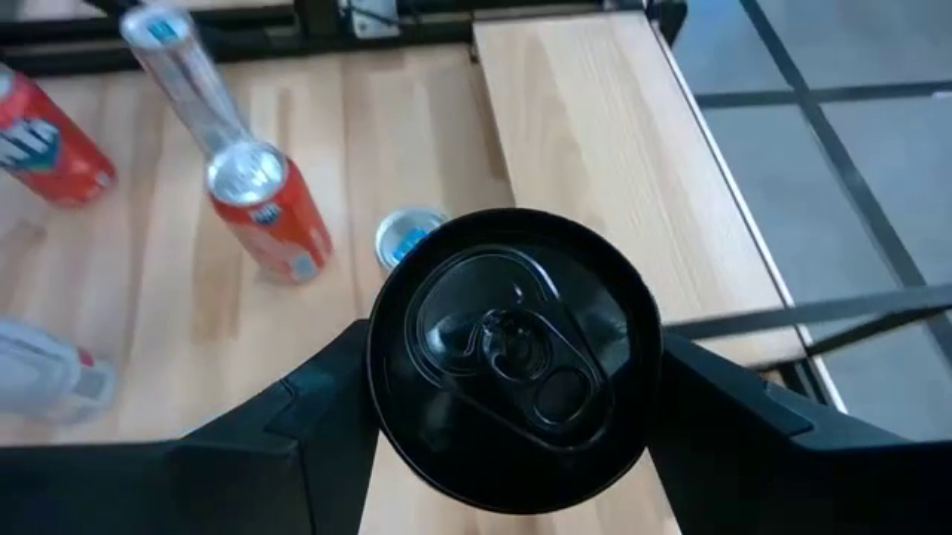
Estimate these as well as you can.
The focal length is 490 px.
Ignore everything else; how wide is the orange can seen at (x=259, y=193)? Give it in mm. A rough figure will do.

61 millimetres

How far does the orange can seen at (x=259, y=193) extend at its longest? Give it in mm. A rough figure will do.

124 millimetres

which one is more distant the red cola can seen at (x=51, y=155) or the orange can seen at (x=259, y=193)

the red cola can

